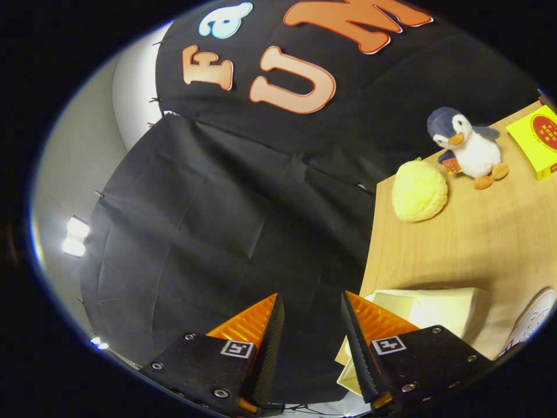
- d_depth(pixel (x=203, y=246), pixel (x=455, y=251)) (centimeters): 51.6
- line length the cream storage box seen at (x=436, y=310) to pixel (x=366, y=190) (centimeters): 77.2
- distance camera to the cream storage box seen at (x=436, y=310) (centimeters): 22.8
- pixel (x=206, y=92) depth from viewpoint (centimeters): 68.3
- straight-line distance pixel (x=184, y=257) to pixel (x=203, y=246) (centimeters): 10.8
- pixel (x=184, y=257) observed depth (centimeters): 75.0
- distance from pixel (x=279, y=256) to pixel (x=206, y=92) (centimeters): 94.6
- farther one between pixel (x=360, y=78) and pixel (x=279, y=256): pixel (x=279, y=256)
